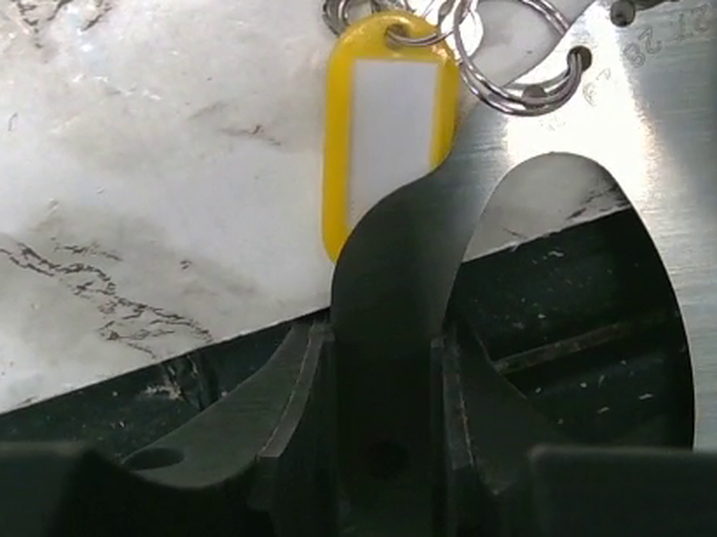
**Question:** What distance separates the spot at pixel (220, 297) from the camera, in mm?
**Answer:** 137 mm.

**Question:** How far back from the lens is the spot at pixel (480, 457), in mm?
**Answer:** 73 mm, roughly.

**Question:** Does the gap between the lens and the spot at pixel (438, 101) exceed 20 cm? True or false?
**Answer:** False

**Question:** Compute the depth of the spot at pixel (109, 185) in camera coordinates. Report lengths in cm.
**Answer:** 13.0 cm, roughly.

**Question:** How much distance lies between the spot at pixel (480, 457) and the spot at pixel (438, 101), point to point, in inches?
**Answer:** Looks like 2.5 in.

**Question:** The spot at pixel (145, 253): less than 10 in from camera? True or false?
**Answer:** True

